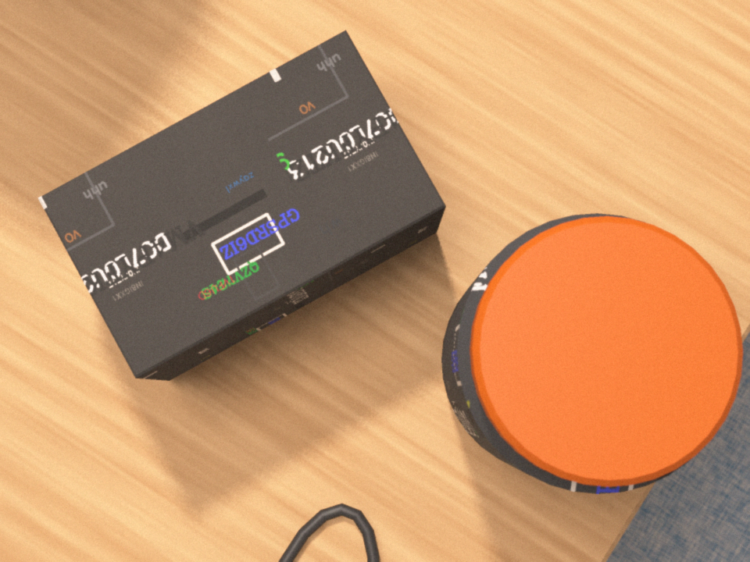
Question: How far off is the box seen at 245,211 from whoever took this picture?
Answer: About 437 millimetres

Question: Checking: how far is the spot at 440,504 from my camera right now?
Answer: About 501 millimetres

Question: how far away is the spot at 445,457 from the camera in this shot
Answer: About 502 millimetres

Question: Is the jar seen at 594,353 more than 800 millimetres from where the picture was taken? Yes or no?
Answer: No

